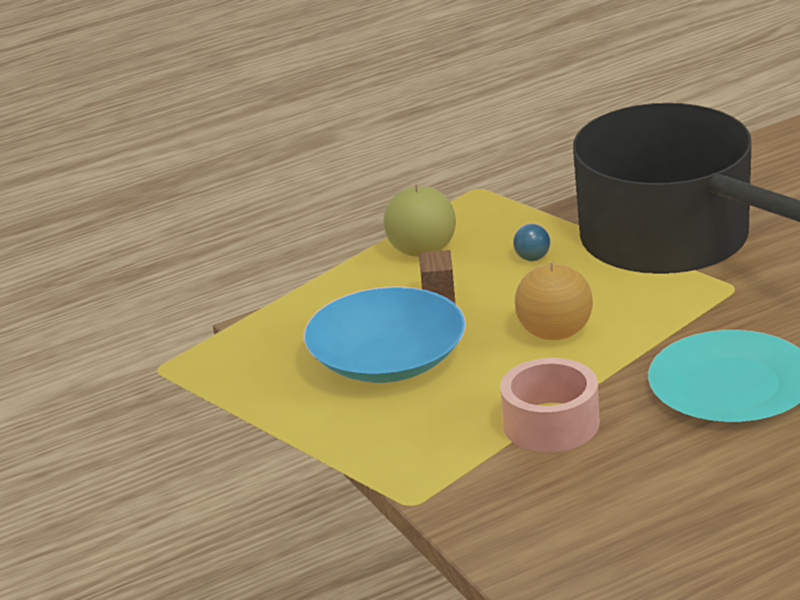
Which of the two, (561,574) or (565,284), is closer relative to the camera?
(561,574)

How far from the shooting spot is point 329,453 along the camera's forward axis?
2.140m

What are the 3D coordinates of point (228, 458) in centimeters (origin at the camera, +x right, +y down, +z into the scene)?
(-25.9, 23.9, 322.7)

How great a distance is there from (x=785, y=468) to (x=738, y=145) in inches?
20.29

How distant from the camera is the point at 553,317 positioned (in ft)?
7.345

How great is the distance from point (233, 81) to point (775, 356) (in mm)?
2345

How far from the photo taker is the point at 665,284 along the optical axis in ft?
7.749

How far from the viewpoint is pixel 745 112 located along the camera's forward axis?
159.80 inches

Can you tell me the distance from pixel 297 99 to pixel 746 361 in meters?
2.191

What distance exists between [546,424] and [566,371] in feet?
0.278

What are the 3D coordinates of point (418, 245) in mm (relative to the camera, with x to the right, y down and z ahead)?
(21, -62, 2422)

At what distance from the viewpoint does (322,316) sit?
230.0cm

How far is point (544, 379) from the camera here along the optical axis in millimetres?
2168

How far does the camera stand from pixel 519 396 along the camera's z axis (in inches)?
85.09

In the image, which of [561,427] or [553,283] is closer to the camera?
[561,427]

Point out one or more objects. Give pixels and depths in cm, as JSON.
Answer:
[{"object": "bowl", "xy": [385, 333], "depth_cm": 231.6}, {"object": "pot", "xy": [674, 210], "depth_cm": 233.7}]

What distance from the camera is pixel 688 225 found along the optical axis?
92.47 inches
